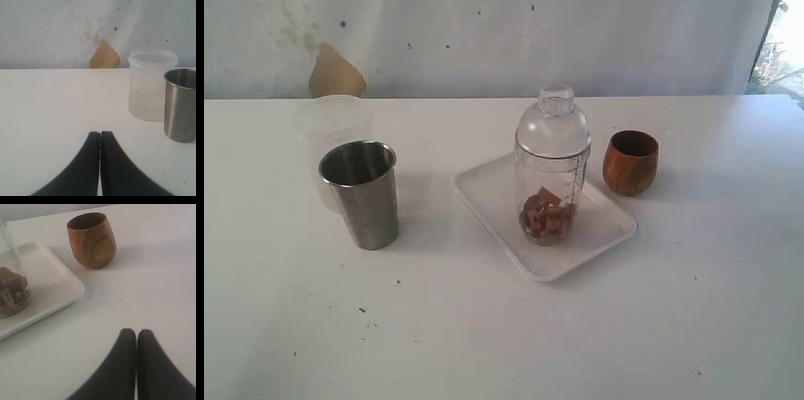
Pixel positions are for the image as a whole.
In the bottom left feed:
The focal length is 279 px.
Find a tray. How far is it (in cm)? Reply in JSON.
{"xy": [47, 289], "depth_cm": 46.9}
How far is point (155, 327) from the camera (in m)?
0.357
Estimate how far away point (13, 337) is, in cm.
38.7
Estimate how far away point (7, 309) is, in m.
0.414
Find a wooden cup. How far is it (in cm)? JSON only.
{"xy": [92, 239], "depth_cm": 47.0}
